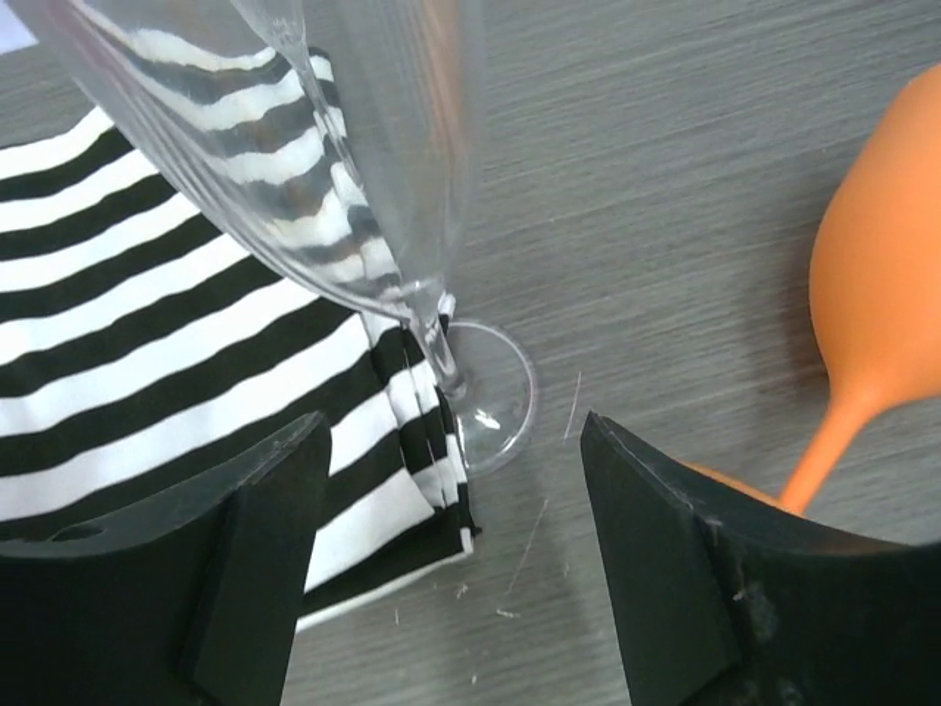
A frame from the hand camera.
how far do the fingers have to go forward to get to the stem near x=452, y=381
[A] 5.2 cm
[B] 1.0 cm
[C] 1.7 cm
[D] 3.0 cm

[A]

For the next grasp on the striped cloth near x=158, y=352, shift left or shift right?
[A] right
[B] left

[B]

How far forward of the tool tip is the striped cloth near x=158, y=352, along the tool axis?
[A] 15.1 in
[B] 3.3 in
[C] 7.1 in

[B]

